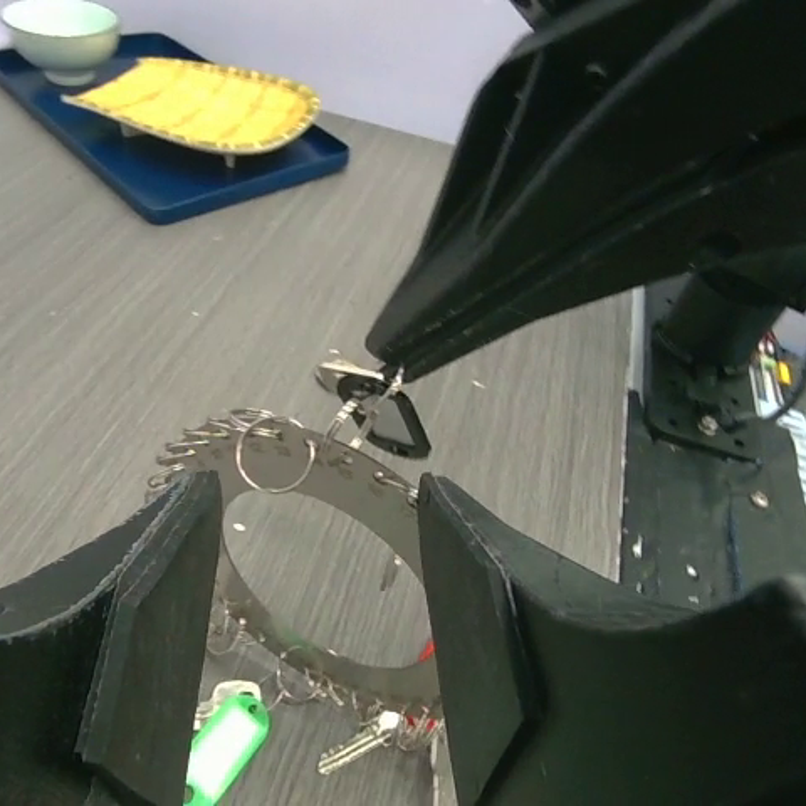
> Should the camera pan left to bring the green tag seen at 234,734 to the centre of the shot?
yes
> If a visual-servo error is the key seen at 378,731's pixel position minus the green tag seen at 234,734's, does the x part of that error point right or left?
right
